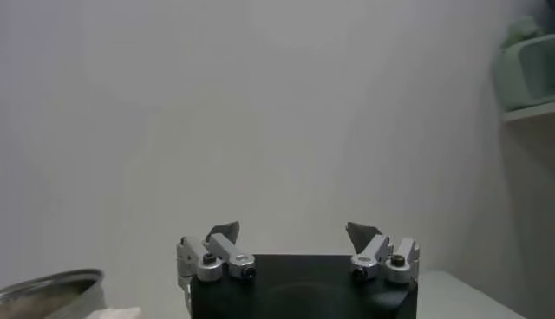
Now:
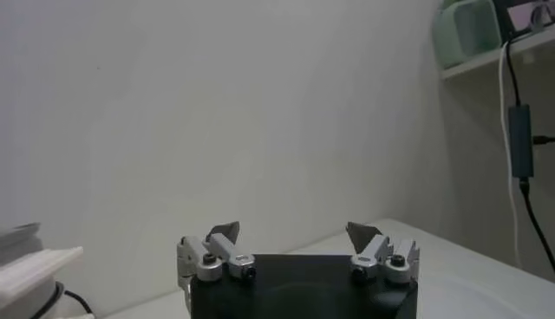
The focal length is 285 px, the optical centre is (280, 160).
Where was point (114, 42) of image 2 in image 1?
[173, 85]
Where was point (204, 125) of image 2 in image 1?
[251, 165]
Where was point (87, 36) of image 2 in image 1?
[150, 81]
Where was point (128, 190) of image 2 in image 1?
[177, 225]
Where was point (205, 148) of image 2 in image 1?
[252, 188]
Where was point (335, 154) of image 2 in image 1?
[382, 199]
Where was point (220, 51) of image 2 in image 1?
[270, 94]
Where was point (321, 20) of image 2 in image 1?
[371, 62]
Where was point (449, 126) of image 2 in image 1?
[512, 172]
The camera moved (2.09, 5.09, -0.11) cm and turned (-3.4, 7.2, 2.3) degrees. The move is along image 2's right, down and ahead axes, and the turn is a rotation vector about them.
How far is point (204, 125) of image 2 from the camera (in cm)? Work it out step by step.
Same point in image 1: (251, 165)
Lens distortion: small
Without the rotation = (251, 165) rotated by (3.4, -7.2, -2.3) degrees = (214, 150)
Parallax in y = 150 - 125 = 25 px
Pixels from centre = 150 - 160 = -10 px
Depth = (focal length · move down - pixels from centre · move ahead) / parallax = (285 · 5.09 - (-10) · (-0.11)) / 25 = (1450.65 - 1.1) / 25 = 1449.55 / 25 = 58.0 cm
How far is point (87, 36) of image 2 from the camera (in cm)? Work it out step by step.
Same point in image 1: (150, 81)
Lens distortion: small
Without the rotation = (150, 81) rotated by (3.4, -7.2, -2.3) degrees = (97, 63)
Parallax in y = 63 - 36 = 27 px
Pixels from centre = 63 - 160 = -97 px
Depth = (focal length · move down - pixels from centre · move ahead) / parallax = (285 · 5.09 - (-97) · (-0.11)) / 27 = (1450.65 - 10.67) / 27 = 1439.98 / 27 = 53.3 cm
